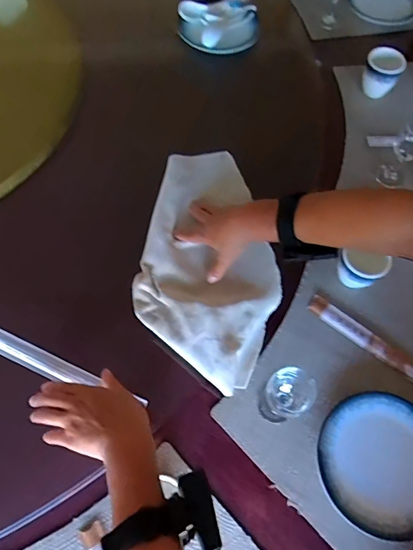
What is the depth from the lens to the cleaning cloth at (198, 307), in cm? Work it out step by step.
Opposite edges: (232, 157), (177, 355)
Actual size parallel to the image plane ≈ 33.1 cm
Size in pixels = sqrt((232 - 177)^2 + (355 - 157)^2) = 205 px
Focal length ≈ 420 px
Distance from the camera = focal length * actual size / size in pixels = 420 * 33.1 / 205 = 67.8 cm
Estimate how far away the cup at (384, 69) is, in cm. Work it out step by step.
Opposite edges: (380, 46), (380, 98)
Actual size parallel to the image plane ≈ 10.6 cm
Size in pixels = 98 - 46 = 52 px
Distance from the camera = focal length * actual size / size in pixels = 420 * 10.6 / 52 = 85.6 cm
